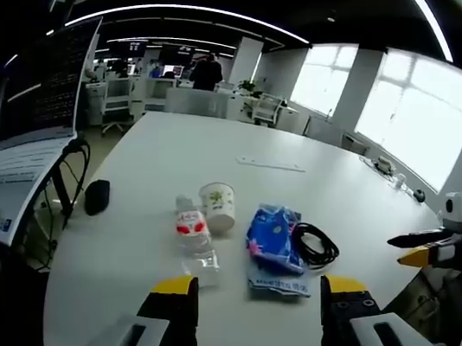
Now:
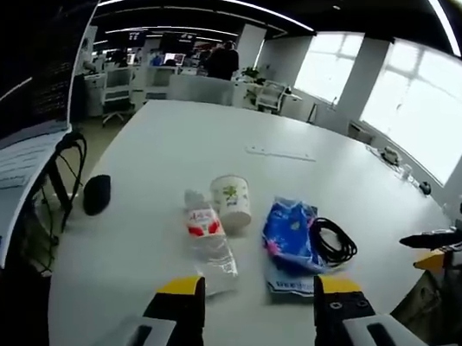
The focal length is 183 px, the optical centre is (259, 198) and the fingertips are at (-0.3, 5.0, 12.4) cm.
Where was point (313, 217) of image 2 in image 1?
[296, 222]
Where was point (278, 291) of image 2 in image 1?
[256, 287]
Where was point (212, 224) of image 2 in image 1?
[198, 224]
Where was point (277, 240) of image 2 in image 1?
[258, 241]
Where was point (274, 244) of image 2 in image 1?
[255, 245]
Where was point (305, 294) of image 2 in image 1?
[284, 292]
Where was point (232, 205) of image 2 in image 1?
[217, 209]
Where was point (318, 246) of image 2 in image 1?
[301, 250]
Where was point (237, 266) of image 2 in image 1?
[218, 262]
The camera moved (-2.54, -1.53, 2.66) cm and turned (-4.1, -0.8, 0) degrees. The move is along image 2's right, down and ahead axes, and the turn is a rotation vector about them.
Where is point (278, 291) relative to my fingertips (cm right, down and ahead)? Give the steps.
Match in image 1: (256, 287)
Lens distortion: too large to triangulate
Depth by eye ≈ 22.7 cm
Right of the camera ≈ 2.5 cm
Down from the camera ≈ 12.8 cm
From the fingertips = (right, down, depth) - fingertips = (2.5, 12.8, 22.7) - (-0.3, 5.0, 12.4) = (2.8, 7.8, 10.3) cm
Is that point where the fingertips would close? no
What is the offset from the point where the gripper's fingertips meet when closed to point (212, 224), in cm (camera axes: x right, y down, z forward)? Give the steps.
Match in image 1: (198, 224)
Lens distortion: small
Corrected for the turn = (198, 224) rotated by (4.1, 0.8, 0) degrees = (201, 211)
Disparity in y = 211 - 224 = -13 px
Pixels from centre = 211 - 198 = 13 px
Depth = (focal length × move down - pixels from centre × move ahead) / disparity = (183 × (-1.53) - 13 × 2.66) / (-13) = (-279.99 - 34.58) / (-13) = -314.57 / (-13) = 24.2 cm
Right of the camera ≈ -6.4 cm
Down from the camera ≈ 3.6 cm
From the fingertips = (right, down, depth) - fingertips = (-6.4, 3.6, 24.2) - (-0.3, 5.0, 12.4) = (-6.1, -1.4, 11.8) cm
Is that point where the fingertips would close? no
